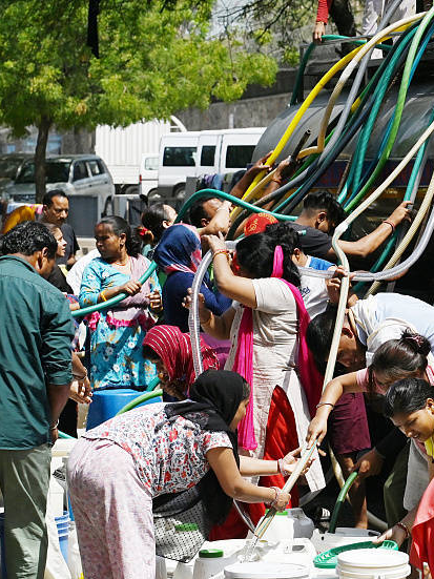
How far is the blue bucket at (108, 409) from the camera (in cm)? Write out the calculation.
Opposite edges: (86, 423), (143, 391)
Actual span: about 41.1 cm
Apparent span = sqrt((143 - 86)^2 + (423 - 391)^2) = 65 px
Focal length: about 1330 px
Distance from the camera = focal length * actual span / apparent span = 1330 * 41.1 / 65 = 841.0 cm
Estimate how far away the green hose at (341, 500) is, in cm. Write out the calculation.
Opposite edges: (354, 470), (328, 532)
Actual span: about 33.3 cm
Apparent span = sqrt((354 - 328)^2 + (532 - 470)^2) = 67 px
Distance from the camera = focal length * actual span / apparent span = 1330 * 33.3 / 67 = 661.0 cm
